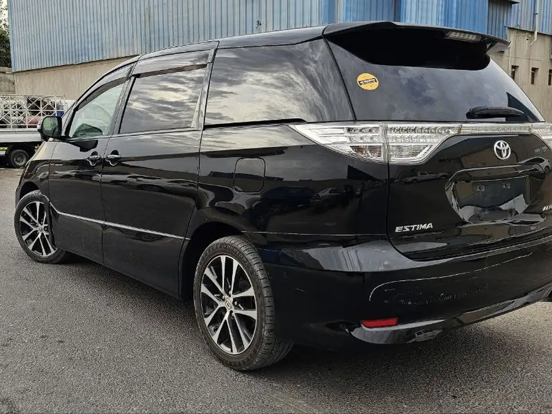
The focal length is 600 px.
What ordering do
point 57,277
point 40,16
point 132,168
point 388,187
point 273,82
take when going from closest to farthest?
1. point 388,187
2. point 273,82
3. point 132,168
4. point 57,277
5. point 40,16

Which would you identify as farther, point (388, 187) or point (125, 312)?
point (125, 312)

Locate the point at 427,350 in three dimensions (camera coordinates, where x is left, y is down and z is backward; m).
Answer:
(-0.89, 0.84, -3.59)

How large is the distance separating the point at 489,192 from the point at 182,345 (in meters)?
1.94

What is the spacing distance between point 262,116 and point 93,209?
1.83 meters

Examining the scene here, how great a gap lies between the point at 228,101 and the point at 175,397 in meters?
1.60

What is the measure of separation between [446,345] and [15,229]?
4083mm

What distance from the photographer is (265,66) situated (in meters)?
3.23

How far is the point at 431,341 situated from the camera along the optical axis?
3.72 metres

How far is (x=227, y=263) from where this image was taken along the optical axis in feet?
10.6

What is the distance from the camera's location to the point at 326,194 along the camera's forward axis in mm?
2743

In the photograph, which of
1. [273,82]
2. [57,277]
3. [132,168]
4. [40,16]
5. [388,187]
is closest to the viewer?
[388,187]

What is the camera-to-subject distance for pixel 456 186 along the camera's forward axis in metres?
2.85

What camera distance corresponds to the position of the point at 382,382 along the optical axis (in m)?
3.18

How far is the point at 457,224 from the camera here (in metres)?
2.87

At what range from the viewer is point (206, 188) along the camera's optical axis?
329cm

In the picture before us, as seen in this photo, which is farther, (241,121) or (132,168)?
(132,168)

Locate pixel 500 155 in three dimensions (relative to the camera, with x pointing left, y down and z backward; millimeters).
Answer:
(-1095, -250, -3008)

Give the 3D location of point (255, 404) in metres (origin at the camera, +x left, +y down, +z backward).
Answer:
(0.10, 0.95, -2.92)

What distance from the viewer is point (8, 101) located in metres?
16.0

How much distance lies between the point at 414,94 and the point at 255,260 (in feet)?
3.66

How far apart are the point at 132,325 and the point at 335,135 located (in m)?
2.02

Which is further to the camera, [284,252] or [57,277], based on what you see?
[57,277]
